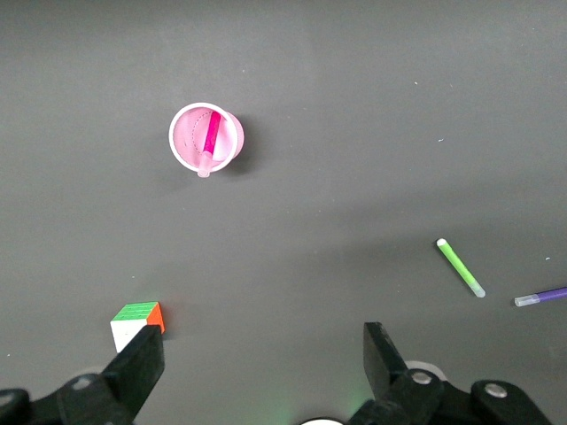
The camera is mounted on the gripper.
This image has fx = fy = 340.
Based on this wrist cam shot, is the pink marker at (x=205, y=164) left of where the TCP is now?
Yes.
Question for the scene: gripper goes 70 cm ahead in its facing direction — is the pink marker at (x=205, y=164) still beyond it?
No.
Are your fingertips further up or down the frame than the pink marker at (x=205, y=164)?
Down.
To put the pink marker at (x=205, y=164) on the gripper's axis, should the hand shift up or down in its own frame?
Up.
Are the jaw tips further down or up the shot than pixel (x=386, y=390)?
Up.
